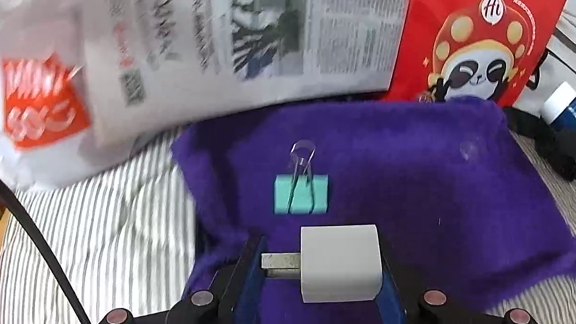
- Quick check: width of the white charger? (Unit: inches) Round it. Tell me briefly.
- Roughly 1 inch.
